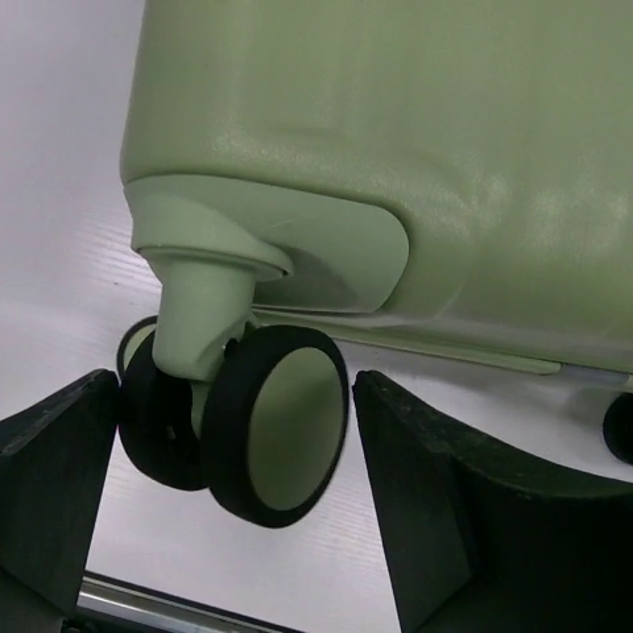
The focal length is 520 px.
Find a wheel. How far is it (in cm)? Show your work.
Position in the image: (277, 401)
Edge pixels: (254, 523), (293, 328)
Size in the image = √((293 - 254)² + (523 - 328)²) = 199 px
Actual size ≈ 4.8 cm
Distance = focal length × actual size / size in the image = 520 × 4.8 / 199 = 12.5 cm
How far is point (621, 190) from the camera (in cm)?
13.0
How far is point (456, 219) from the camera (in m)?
0.123
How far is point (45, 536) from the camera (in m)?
0.099
